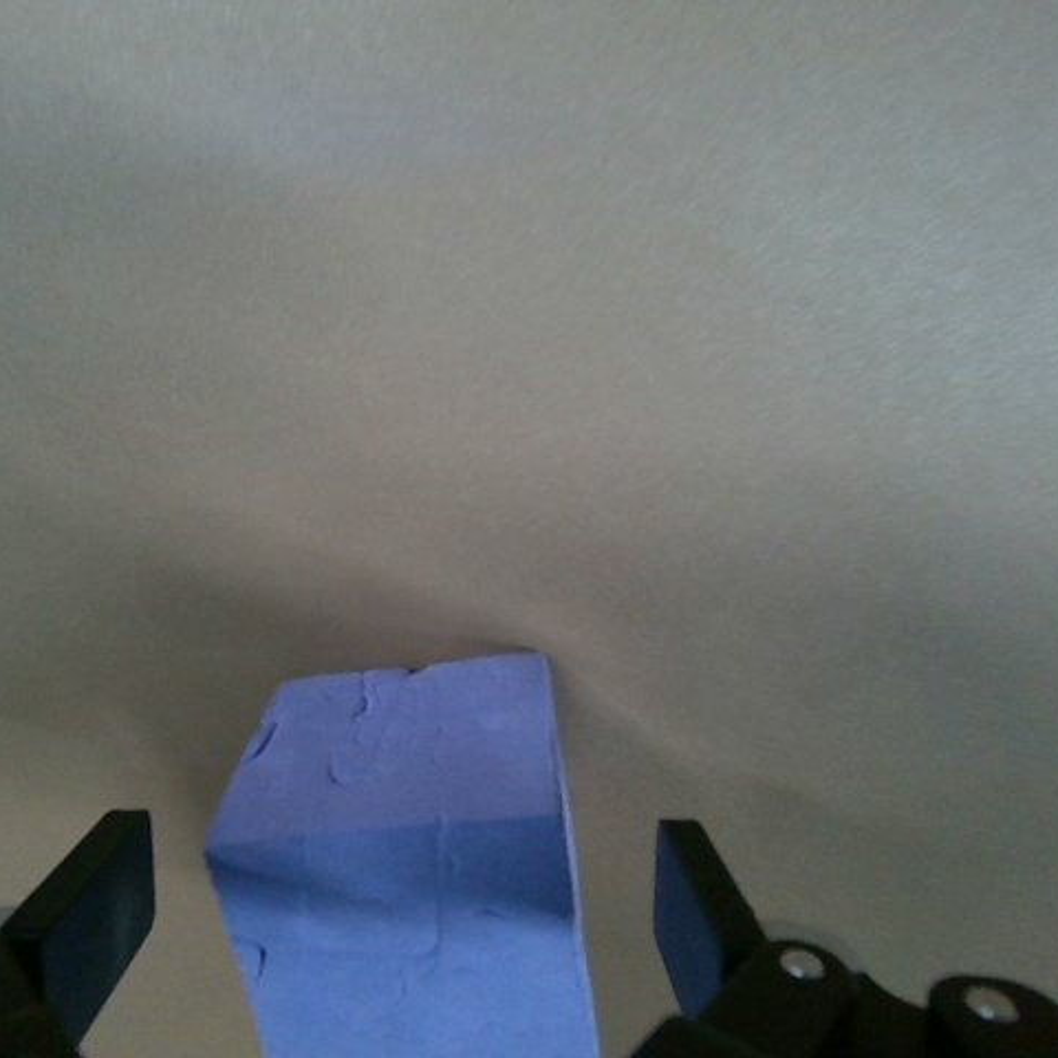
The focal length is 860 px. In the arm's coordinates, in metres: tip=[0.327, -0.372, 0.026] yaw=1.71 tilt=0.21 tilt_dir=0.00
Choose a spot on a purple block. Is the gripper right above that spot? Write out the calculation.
Purple block: at (391, 843)
Spot straight below the gripper: (405, 861)
Error right in the image ~ 0.001 m
Error up in the image ~ 0.022 m
Image right, in the arm's axes = (cos(yaw), sin(yaw)) = (cos(1.71), sin(1.71)) = (-0.139, 0.990)
Image up, in the arm's axes = (-sin(yaw), cos(yaw)) = (-0.990, -0.139)
Move = error right * image right + error up * image up = 0.001 * (-0.139, 0.990) + 0.022 * (-0.990, -0.139) = (-0.022, -0.002) m
Goal = tip + move = (0.327, -0.372) + (-0.022, -0.002) = (0.305, -0.374) m
Length of the move = sqrt((-0.022)**2 + (-0.002)**2) = 0.022 m
Lined up (within 0.02 m)? 0.022 >= 0.02, so no
